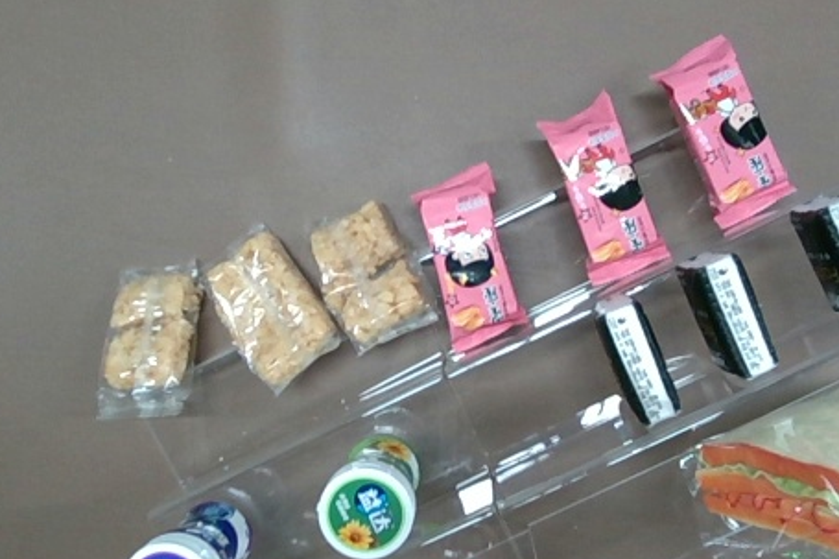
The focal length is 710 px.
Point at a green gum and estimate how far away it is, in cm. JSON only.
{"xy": [371, 504], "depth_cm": 41.0}
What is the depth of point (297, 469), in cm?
57.9
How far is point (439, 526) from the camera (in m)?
0.583
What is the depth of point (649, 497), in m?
0.577
